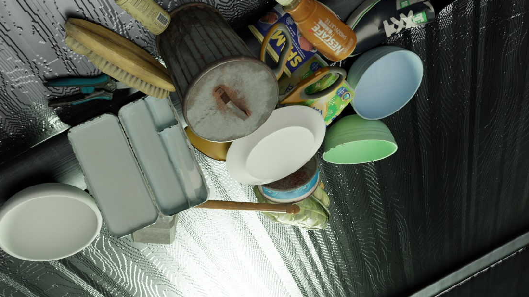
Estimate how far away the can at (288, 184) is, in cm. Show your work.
Endpoints: (254, 188), (316, 156)
True size ≈ 13.8 cm
Apparent size = √((316 - 254)² + (188 - 156)²) = 70 px
Focal length ≈ 440 px
Distance = focal length · true size / apparent size = 440 · 13.8 / 70 = 86.7 cm
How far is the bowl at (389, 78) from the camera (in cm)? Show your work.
Endpoints: (346, 79), (422, 79)
True size ≈ 14.6 cm
Apparent size = 422 - 346 = 76 px
Distance = focal length · true size / apparent size = 440 · 14.6 / 76 = 84.5 cm
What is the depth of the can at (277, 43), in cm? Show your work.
Endpoints: (264, 15), (302, 64)
True size ≈ 10.4 cm
Apparent size = √((302 - 264)² + (64 - 15)²) = 62 px
Distance = focal length · true size / apparent size = 440 · 10.4 / 62 = 73.8 cm
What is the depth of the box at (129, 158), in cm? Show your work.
Endpoints: (126, 104), (174, 215)
True size ≈ 20.3 cm
Apparent size = √((174 - 126)² + (215 - 104)²) = 121 px
Distance = focal length · true size / apparent size = 440 · 20.3 / 121 = 73.8 cm
